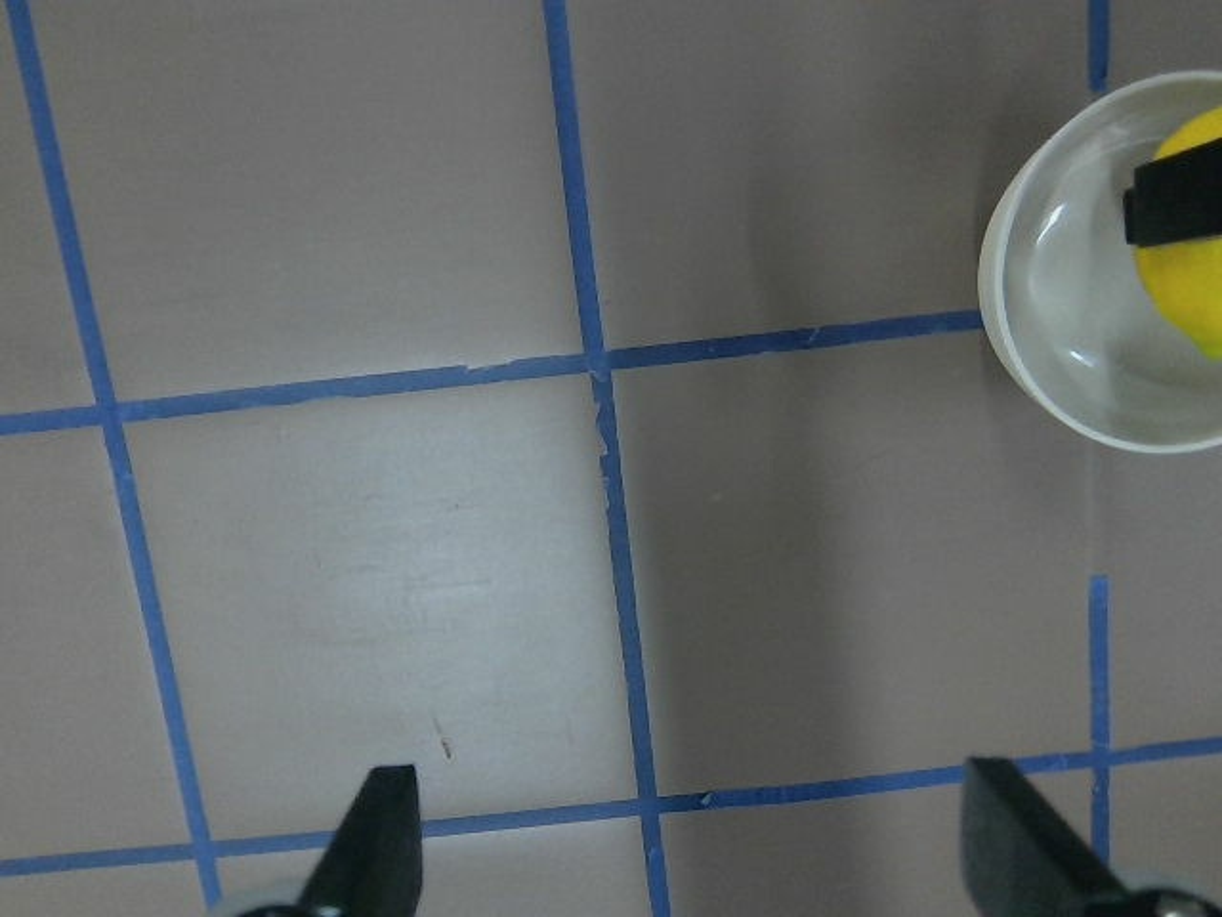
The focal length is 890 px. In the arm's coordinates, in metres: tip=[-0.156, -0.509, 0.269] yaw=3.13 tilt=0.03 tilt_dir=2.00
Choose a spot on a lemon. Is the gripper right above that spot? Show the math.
Lemon: pixel (1180, 276)
Spot straight below the gripper: (637, 496)
Gap right in the picture ~ 0.212 m
Gap up in the picture ~ 0.098 m
Picture right, in the arm's axes = (cos(yaw), sin(yaw)) = (cos(3.13), sin(3.13)) = (-1.000, 0.012)
Picture up, in the arm's axes = (-sin(yaw), cos(yaw)) = (-0.012, -1.000)
Move = gap right * picture right + gap up * picture up = 0.212 * (-1.000, 0.012) + 0.098 * (-0.012, -1.000) = (-0.213, -0.095) m
Target = tip + move = (-0.156, -0.509) + (-0.213, -0.095) = (-0.369, -0.604) m
Length of the move = sqrt((-0.213)**2 + (-0.095)**2) = 0.233 m
Lined up (within 0.02 m)? 0.233 >= 0.02, so no
